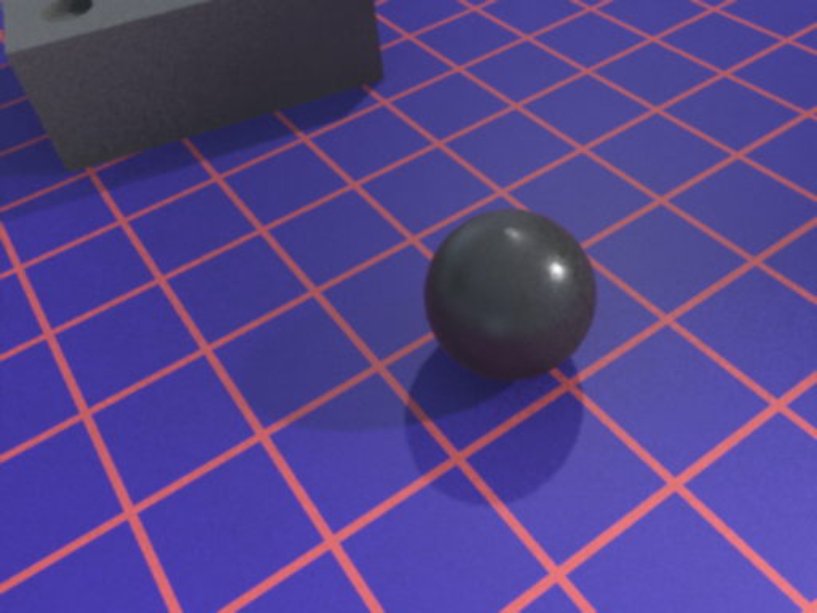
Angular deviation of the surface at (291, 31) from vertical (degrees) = 0
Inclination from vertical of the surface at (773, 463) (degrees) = 90
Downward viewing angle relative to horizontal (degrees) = 47
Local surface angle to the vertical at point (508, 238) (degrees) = 83
